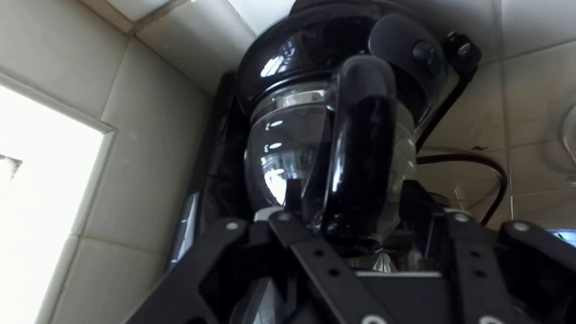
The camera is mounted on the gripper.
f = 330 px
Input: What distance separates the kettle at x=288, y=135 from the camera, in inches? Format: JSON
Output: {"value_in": 7.6}
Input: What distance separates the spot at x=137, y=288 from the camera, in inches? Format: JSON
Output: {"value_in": 8.7}
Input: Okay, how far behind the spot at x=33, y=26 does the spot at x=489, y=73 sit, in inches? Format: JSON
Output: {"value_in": 2.8}
